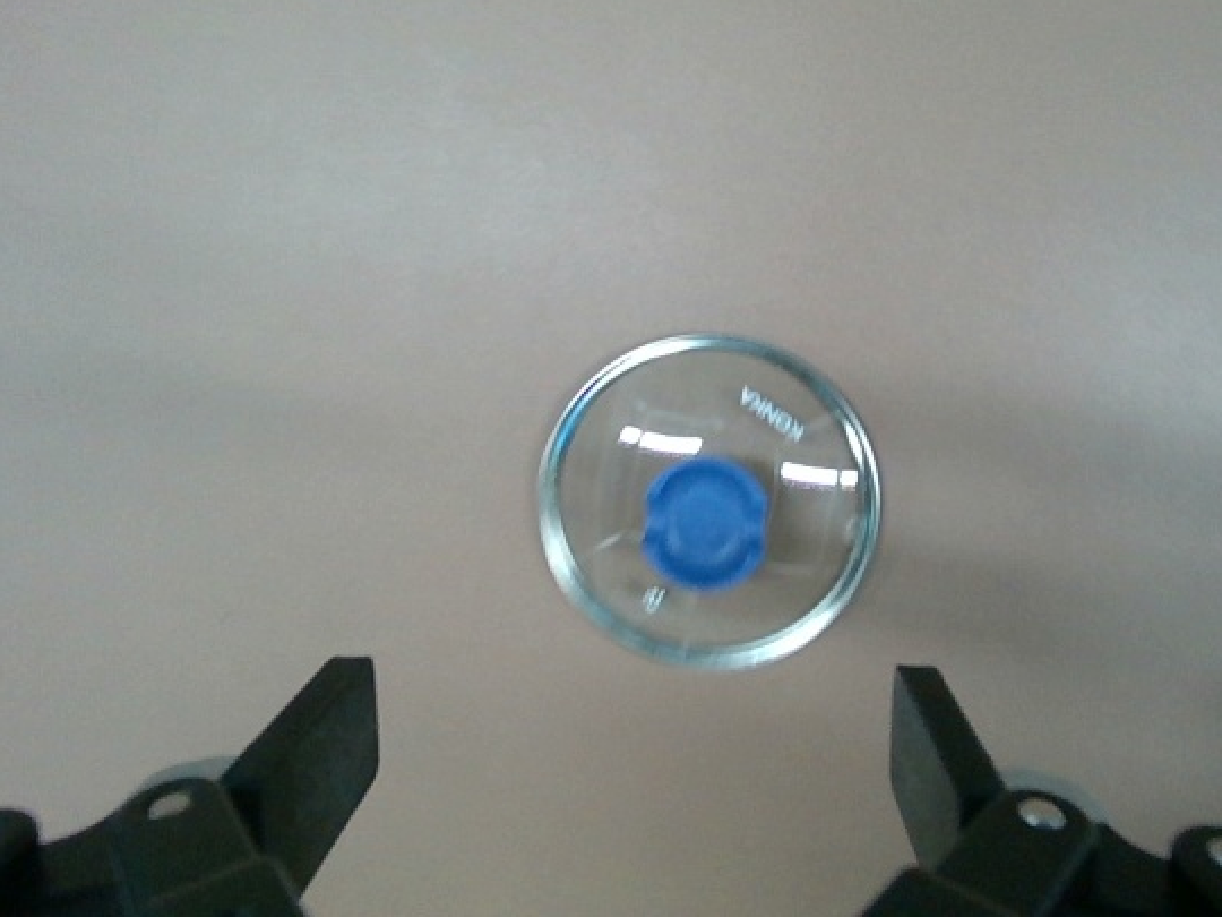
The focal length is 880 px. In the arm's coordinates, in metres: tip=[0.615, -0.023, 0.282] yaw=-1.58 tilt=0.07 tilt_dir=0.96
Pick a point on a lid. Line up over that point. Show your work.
Lid: at (709, 535)
Where the gripper would land: (699, 494)
Error right in the image ≈ 0.004 m
Error up in the image ≈ -0.019 m
Image right, in the arm's axes = (cos(yaw), sin(yaw)) = (cos(-1.58), sin(-1.58)) = (-0.009, -1.000)
Image up, in the arm's axes = (-sin(yaw), cos(yaw)) = (1.000, -0.009)
Move = error right * image right + error up * image up = 0.004 * (-0.009, -1.000) + (-0.019) * (1.000, -0.009) = (-0.019, -0.004) m
Goal = tip + move = (0.615, -0.023) + (-0.019, -0.004) = (0.596, -0.027) m
Length of the move = sqrt((-0.019)^2 + (-0.004)^2) = 0.019 m
Already lined up (within 0.02 m)? 0.019 < 0.02, so yes
